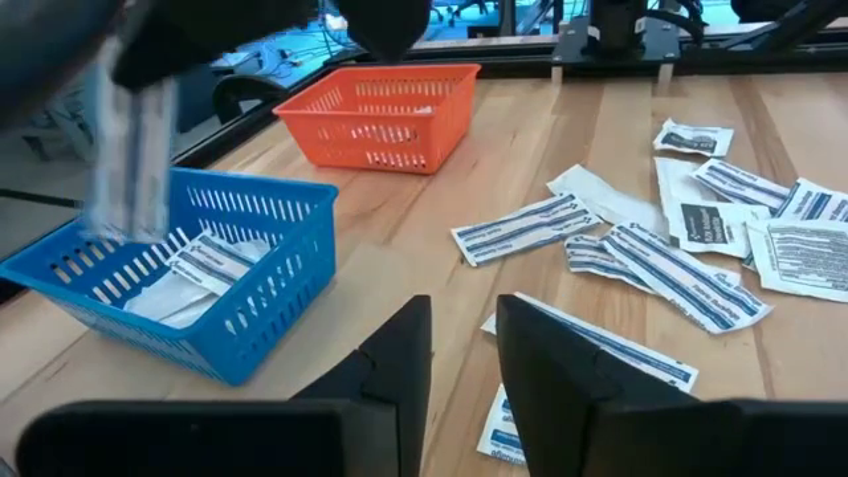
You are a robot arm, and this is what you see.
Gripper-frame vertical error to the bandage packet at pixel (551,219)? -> 2.5 centimeters down.
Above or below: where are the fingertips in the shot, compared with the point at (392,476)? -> Above.
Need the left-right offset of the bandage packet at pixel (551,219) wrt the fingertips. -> 7.0 centimeters to the right.
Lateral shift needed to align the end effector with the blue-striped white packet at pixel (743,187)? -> 18.9 centimeters to the right.
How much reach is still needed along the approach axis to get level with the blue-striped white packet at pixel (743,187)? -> Approximately 16.8 centimeters.
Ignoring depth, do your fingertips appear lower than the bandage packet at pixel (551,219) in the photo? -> Yes.
